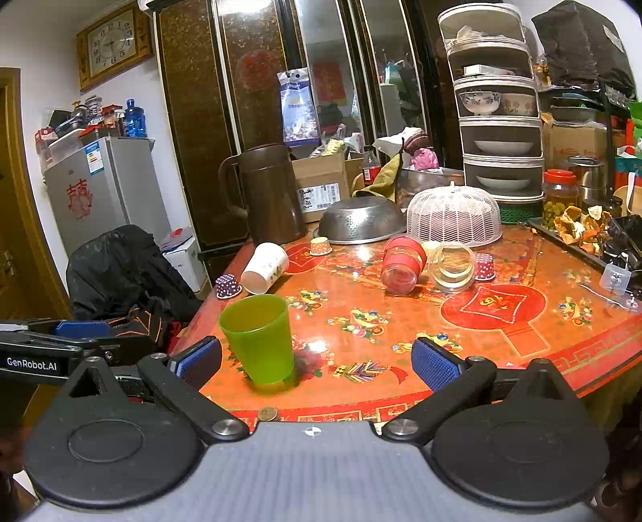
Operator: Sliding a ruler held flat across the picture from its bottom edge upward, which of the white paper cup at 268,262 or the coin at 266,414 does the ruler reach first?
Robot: the coin
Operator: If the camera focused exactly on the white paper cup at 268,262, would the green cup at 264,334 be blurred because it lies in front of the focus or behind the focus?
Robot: in front of the focus
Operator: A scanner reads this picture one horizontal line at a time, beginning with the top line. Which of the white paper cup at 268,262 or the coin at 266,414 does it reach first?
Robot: the white paper cup
